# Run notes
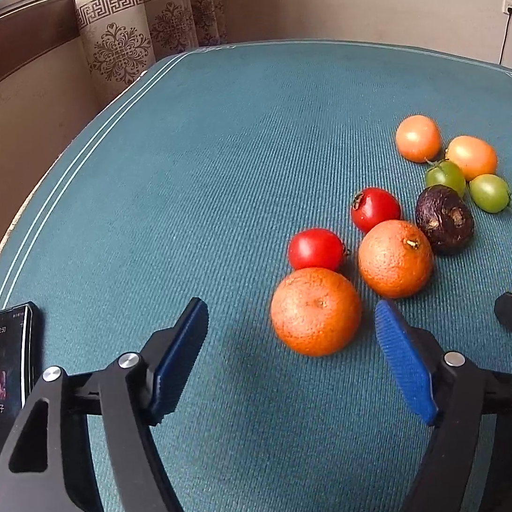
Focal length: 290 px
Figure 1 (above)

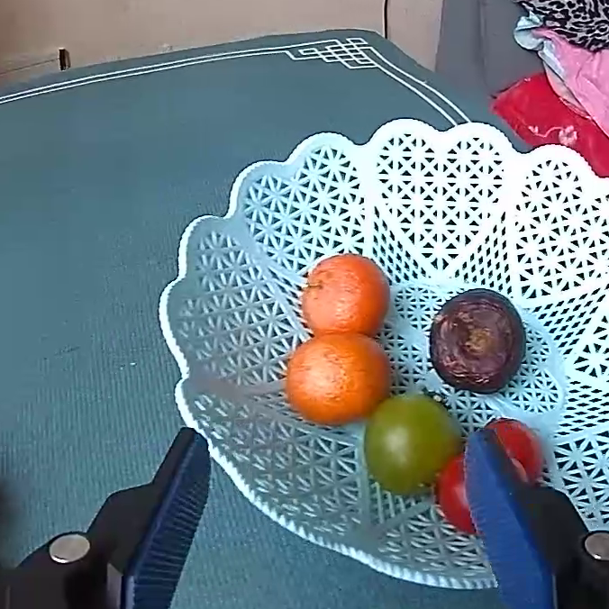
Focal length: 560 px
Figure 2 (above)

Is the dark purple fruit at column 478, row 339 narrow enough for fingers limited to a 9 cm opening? Yes
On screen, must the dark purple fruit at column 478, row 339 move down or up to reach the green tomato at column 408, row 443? Down
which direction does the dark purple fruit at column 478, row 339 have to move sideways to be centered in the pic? Left
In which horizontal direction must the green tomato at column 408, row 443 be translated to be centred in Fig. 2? Left
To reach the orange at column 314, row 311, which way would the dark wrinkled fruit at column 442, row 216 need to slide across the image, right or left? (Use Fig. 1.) Left
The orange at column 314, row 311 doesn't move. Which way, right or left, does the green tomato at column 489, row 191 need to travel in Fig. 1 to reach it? Left
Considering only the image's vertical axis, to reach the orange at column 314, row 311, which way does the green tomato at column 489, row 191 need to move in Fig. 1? Down
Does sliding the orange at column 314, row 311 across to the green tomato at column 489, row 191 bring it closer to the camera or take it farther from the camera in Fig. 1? Farther
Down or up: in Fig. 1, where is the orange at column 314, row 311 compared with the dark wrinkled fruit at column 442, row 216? Down
